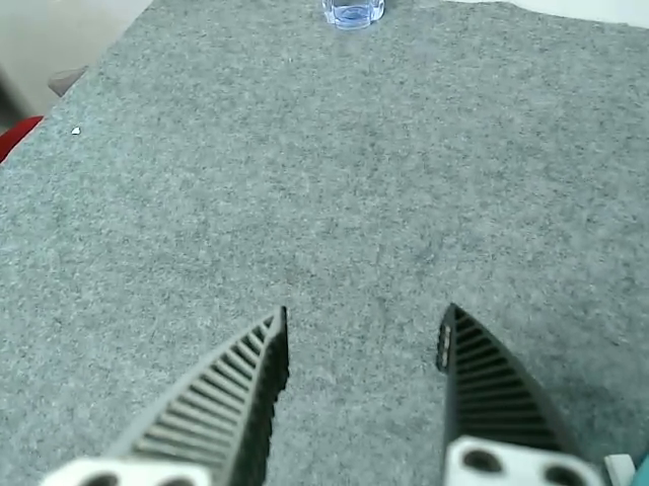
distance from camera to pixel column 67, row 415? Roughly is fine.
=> 0.28 m
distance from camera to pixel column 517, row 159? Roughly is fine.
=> 0.33 m
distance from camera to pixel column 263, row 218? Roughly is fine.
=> 0.33 m
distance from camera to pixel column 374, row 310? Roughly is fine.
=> 0.29 m
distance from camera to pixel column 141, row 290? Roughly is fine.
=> 0.32 m
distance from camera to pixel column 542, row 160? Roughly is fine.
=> 0.33 m
